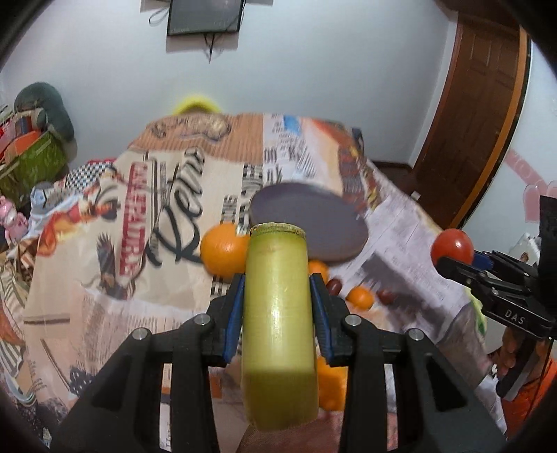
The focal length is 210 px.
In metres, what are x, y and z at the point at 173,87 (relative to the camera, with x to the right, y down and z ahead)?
(-0.611, -0.793, 0.943)

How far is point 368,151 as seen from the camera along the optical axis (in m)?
1.743

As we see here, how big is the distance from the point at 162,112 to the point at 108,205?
3.579 feet

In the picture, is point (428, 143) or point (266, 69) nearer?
point (266, 69)

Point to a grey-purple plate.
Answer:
(308, 227)

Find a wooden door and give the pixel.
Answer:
(469, 115)

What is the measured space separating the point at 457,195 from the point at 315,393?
2.174 meters

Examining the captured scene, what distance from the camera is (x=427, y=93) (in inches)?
54.77

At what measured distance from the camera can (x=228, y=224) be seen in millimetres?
249

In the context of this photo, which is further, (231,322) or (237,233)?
(237,233)

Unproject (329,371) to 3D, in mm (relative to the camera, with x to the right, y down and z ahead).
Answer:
(42, 122, 143)

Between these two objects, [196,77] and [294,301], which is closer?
[294,301]

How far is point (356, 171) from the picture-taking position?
1.610ft

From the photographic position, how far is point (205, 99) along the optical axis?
3.510 feet

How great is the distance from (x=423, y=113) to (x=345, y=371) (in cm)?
234.0

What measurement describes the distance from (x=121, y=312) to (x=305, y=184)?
1.208 feet

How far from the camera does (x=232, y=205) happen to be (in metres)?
0.349

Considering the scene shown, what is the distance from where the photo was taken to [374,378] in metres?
0.047

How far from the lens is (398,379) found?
5.5 cm
